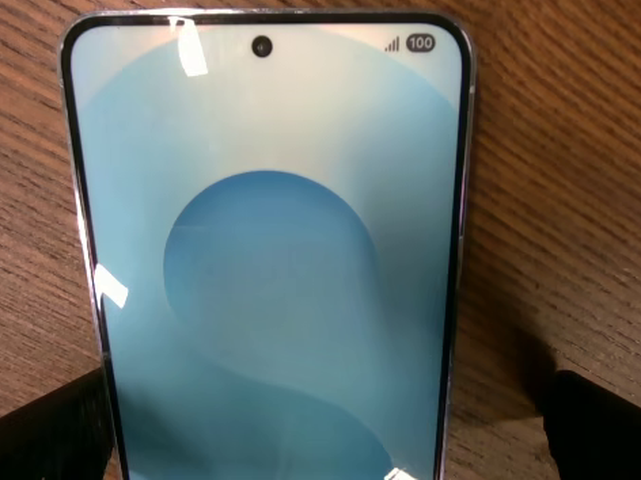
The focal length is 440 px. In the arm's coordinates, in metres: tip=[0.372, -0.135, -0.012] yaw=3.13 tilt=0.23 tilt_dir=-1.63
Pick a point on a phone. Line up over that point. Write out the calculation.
Phone: at (268, 125)
Spot straight below the gripper: (335, 392)
Offset right in the image ≈ -0.014 m
Offset up in the image ≈ 0.056 m
Image right, in the arm's axes = (cos(yaw), sin(yaw)) = (cos(3.13), sin(3.13)) = (-1.000, 0.012)
Image up, in the arm's axes = (-sin(yaw), cos(yaw)) = (-0.012, -1.000)
Move = offset right * image right + offset up * image up = -0.014 * (-1.000, 0.012) + 0.056 * (-0.012, -1.000) = (0.013, -0.056) m
Target = tip + move = (0.372, -0.135) + (0.013, -0.056) = (0.385, -0.191) m
Length of the move = sqrt(0.013^2 + (-0.056)^2) = 0.057 m
Lined up to begin with (within 0.02 m)? 0.057 >= 0.02, so no
